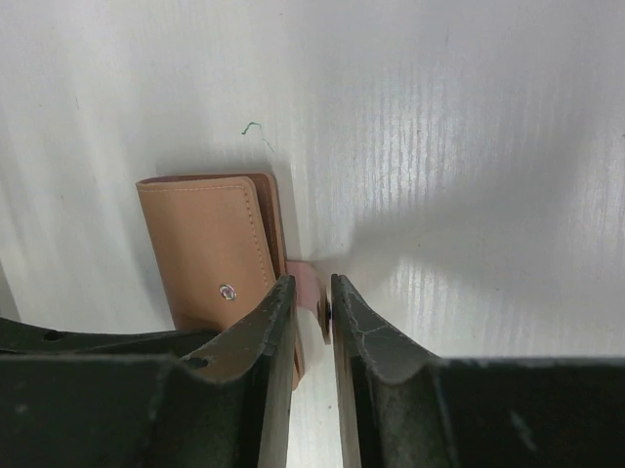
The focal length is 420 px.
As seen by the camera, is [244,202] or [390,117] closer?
[390,117]

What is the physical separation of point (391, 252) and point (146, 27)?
0.15 metres

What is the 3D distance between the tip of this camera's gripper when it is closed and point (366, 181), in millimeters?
44

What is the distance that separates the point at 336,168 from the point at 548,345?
98mm

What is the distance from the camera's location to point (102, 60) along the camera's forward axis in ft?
0.71

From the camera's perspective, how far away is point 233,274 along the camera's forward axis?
186 millimetres

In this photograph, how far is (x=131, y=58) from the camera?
0.20m

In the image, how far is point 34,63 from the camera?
0.25 metres

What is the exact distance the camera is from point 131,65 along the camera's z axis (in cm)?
20.5

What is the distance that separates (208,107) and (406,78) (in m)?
0.09

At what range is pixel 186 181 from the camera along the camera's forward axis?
182mm

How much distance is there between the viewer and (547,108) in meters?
0.12

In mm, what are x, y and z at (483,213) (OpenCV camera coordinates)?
(57, -7, 140)

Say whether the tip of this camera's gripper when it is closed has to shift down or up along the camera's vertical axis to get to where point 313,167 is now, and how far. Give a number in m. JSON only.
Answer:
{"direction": "up", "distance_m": 0.044}

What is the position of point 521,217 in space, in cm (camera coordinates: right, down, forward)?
(6.7, -0.5, 13.5)

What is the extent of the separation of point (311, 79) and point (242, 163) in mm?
50

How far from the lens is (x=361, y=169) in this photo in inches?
6.25

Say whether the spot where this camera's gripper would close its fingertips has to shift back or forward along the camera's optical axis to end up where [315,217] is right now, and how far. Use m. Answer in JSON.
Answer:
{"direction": "forward", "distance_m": 0.027}

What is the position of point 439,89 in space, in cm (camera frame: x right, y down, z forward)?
(4.1, -4.7, 13.6)

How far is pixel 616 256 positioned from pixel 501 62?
0.07 metres

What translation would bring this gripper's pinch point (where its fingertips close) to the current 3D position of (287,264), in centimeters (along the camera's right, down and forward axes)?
(-1.1, -0.4, 4.0)

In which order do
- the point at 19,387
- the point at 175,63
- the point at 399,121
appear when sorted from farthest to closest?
the point at 175,63 > the point at 399,121 > the point at 19,387

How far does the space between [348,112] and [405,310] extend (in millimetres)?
80

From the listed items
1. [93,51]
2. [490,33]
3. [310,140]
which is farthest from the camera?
[93,51]

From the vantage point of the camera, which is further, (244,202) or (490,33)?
(244,202)

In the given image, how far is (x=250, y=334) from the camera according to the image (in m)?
0.09

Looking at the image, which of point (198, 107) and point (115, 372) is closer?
point (115, 372)
